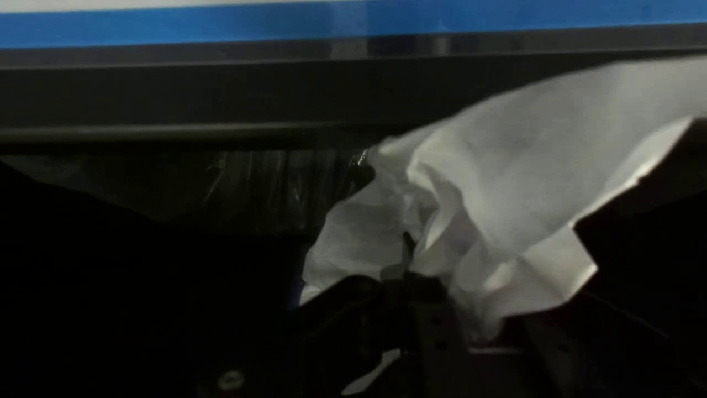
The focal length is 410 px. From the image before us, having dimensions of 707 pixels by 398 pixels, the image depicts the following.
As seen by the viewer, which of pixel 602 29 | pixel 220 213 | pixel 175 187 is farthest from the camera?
pixel 220 213

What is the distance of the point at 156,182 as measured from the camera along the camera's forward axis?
11.95 inches

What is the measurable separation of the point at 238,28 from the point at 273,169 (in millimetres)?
369

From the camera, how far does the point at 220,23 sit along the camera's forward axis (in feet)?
0.362

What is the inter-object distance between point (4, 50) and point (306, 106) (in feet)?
0.285

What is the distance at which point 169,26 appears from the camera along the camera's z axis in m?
0.111

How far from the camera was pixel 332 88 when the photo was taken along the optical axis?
10.5 cm

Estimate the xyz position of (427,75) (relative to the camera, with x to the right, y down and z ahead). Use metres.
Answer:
(0.019, -0.032, 0.104)

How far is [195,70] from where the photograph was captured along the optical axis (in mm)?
109

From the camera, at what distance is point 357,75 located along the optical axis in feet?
0.346

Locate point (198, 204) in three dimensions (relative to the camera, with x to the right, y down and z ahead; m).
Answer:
(-0.144, 0.003, 0.372)

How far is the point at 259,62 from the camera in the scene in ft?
0.354

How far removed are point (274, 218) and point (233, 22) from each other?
15.23 inches

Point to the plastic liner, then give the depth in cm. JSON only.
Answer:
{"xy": [276, 188], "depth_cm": 47.8}

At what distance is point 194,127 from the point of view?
0.107m

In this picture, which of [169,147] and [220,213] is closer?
[169,147]

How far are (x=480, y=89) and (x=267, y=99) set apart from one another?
0.055m

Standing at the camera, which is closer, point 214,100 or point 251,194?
point 214,100
